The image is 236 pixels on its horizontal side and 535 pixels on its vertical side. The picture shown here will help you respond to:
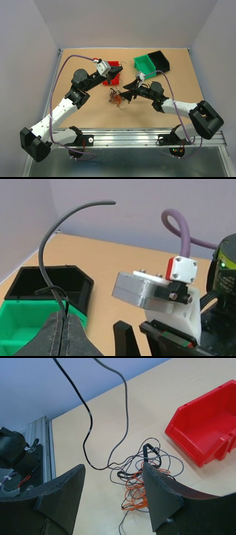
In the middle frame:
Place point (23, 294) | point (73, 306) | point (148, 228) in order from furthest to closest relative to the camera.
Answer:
1. point (148, 228)
2. point (23, 294)
3. point (73, 306)

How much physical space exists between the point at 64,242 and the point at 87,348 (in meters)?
0.86

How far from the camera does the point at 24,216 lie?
834mm

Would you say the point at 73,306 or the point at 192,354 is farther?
the point at 73,306

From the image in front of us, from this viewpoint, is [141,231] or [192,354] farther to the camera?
[141,231]

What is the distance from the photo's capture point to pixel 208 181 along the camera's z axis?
2.368ft

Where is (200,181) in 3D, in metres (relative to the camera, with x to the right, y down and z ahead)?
(0.190, -0.201, 0.730)

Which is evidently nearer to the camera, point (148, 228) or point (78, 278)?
point (78, 278)

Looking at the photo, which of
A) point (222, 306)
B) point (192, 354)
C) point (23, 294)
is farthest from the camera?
point (23, 294)

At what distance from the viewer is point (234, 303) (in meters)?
0.28

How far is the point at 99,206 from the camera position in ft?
2.91

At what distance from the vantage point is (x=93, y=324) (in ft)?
2.10

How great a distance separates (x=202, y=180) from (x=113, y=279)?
1.036 ft

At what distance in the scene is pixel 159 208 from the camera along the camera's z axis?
31.97 inches

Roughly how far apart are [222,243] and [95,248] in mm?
631

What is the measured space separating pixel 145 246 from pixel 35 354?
827mm

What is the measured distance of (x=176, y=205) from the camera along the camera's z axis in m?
0.79

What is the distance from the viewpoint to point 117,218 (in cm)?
88.4

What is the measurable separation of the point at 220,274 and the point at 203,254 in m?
0.57

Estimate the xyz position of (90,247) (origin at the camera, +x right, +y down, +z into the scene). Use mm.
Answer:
(-85, -61, 894)

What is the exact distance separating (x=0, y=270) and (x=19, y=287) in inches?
6.27

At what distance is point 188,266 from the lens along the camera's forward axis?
242mm

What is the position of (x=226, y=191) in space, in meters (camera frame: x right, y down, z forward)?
(0.247, -0.174, 0.720)
